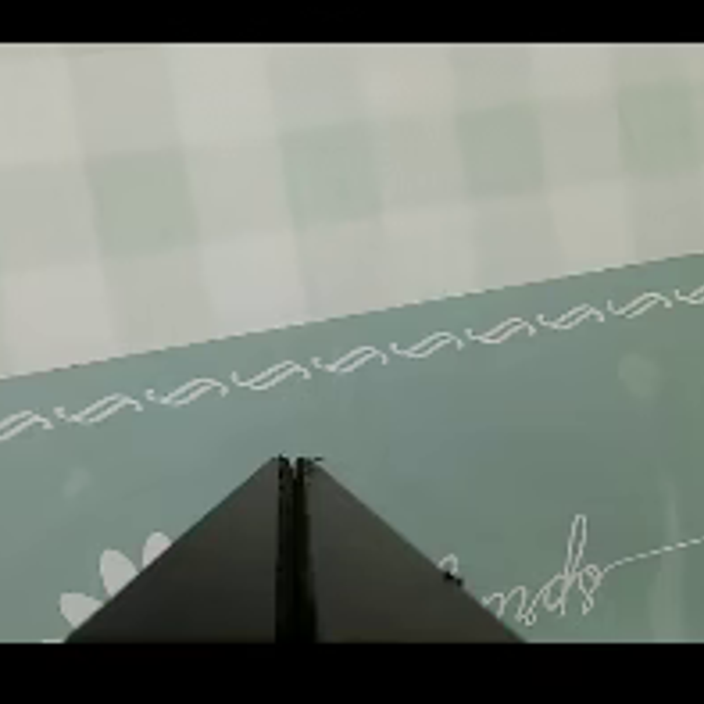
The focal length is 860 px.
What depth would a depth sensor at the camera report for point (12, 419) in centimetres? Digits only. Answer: 32.0
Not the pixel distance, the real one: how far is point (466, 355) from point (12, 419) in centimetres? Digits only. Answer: 18.8
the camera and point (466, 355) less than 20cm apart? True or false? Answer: False.
